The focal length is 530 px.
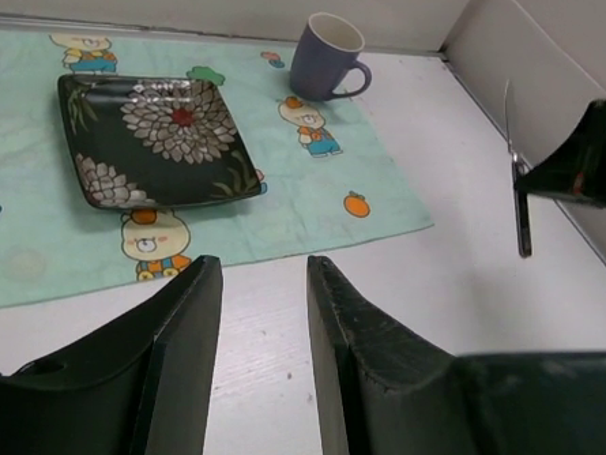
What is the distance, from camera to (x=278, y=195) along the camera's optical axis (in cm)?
62.6

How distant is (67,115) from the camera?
0.539 m

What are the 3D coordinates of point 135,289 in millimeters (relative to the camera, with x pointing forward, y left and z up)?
(484, 153, -56)

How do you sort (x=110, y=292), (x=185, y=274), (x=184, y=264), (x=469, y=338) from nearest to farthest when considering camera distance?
(x=185, y=274) → (x=110, y=292) → (x=184, y=264) → (x=469, y=338)

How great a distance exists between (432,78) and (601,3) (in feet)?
0.910

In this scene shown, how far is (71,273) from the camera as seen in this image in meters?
0.467

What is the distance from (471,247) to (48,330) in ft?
1.708

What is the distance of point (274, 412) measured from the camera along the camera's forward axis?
47.1cm

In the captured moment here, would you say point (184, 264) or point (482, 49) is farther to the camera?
point (482, 49)

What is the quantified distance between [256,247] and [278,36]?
0.444m

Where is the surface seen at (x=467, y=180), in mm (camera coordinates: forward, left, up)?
(804, -246, 71)

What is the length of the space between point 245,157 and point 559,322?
1.475ft

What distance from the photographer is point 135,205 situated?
0.517 meters

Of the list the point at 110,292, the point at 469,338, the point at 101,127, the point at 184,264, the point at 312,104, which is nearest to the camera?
the point at 110,292

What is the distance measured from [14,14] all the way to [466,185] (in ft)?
2.151

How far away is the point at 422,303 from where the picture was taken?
62.0 cm

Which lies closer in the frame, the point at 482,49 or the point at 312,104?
the point at 312,104

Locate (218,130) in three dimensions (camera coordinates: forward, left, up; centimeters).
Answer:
(63.1, 10.1, 11.7)

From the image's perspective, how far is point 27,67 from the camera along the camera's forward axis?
0.587 m

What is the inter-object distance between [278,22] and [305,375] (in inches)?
22.55

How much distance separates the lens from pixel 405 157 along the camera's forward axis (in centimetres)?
77.6

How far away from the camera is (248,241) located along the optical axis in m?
0.568

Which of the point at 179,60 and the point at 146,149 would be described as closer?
the point at 146,149
